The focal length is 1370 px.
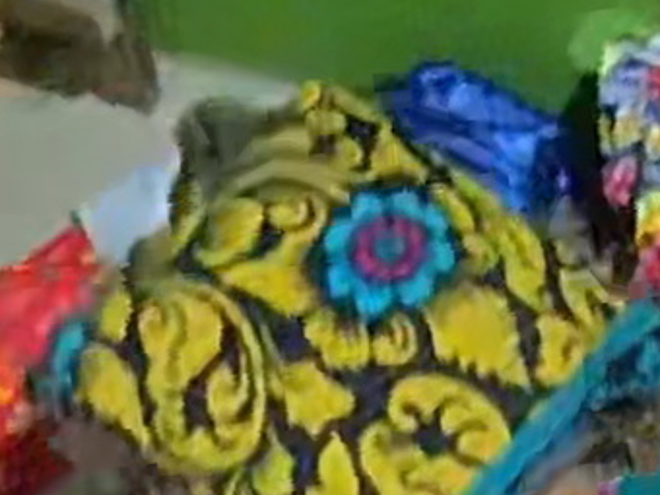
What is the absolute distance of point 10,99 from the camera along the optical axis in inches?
60.28

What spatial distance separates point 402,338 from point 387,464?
72mm

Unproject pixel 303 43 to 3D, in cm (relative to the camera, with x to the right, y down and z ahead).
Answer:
(-2.2, -19.4, 135.7)

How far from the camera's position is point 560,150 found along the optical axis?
1.372 metres

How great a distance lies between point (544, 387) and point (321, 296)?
0.138 metres

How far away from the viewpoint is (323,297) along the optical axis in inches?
31.18

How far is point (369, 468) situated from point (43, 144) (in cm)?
89.7

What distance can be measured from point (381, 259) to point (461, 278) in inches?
1.89

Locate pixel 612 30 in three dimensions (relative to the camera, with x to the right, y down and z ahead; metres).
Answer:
(0.272, -0.208, 1.316)

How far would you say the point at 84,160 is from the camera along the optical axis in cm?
158.0

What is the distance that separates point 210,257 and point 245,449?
0.113m

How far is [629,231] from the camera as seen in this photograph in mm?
1244

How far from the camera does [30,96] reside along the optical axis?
5.041 feet

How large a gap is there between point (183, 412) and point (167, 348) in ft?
0.127

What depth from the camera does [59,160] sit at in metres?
1.565

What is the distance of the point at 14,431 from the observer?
1.320 m

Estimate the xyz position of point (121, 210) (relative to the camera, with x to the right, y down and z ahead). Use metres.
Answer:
(-0.200, -0.034, 1.395)

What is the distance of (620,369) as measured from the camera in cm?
82.0
